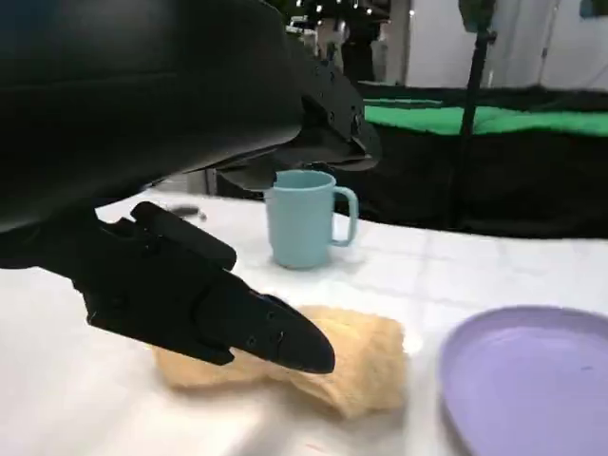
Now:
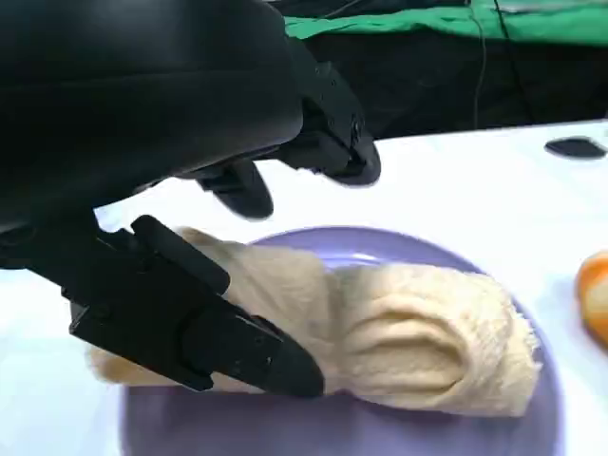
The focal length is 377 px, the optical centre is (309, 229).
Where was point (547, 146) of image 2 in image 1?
out of view
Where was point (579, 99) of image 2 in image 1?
out of view
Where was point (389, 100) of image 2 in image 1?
[591, 197]
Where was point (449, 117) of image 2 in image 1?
out of view
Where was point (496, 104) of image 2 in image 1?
out of view
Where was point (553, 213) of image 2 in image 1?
out of view
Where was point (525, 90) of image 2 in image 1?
out of view
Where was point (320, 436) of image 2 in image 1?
out of view
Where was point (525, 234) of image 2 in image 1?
out of view
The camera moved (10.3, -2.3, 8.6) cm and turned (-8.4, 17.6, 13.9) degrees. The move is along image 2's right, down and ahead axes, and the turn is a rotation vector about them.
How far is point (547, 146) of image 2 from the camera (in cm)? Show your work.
Same point in image 1: out of view, so can't triangulate
Depth ≈ 38.8 cm
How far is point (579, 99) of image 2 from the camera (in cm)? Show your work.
Same point in image 1: out of view, so can't triangulate
Depth ≈ 61.3 cm
